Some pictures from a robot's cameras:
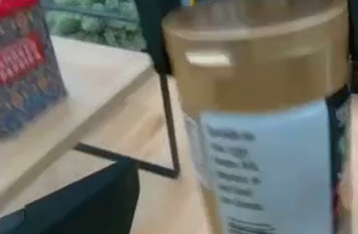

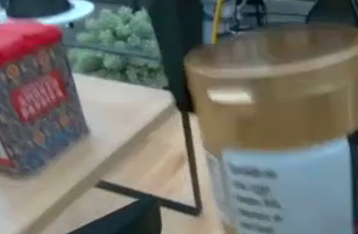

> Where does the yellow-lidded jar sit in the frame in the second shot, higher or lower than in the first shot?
Lower
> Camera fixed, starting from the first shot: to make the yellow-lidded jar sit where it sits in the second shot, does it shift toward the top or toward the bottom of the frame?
Toward the bottom
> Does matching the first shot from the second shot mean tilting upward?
No
